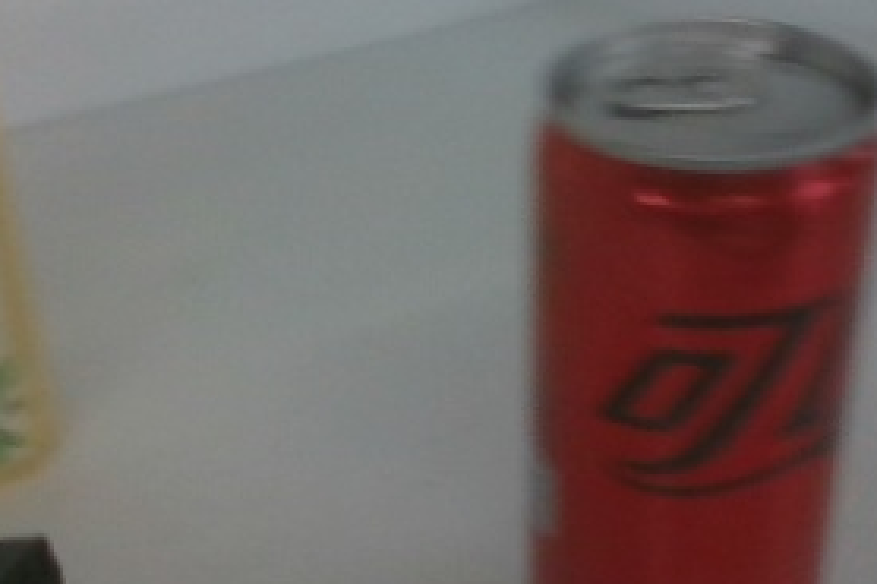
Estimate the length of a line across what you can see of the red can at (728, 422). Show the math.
True size ≈ 5.2 cm
Edges: (537, 394), (837, 438)
Apparent size = √((837 - 537)² + (438 - 394)²) = 303 px
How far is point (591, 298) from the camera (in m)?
0.23
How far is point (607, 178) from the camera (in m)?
0.21
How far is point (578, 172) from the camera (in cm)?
21.7
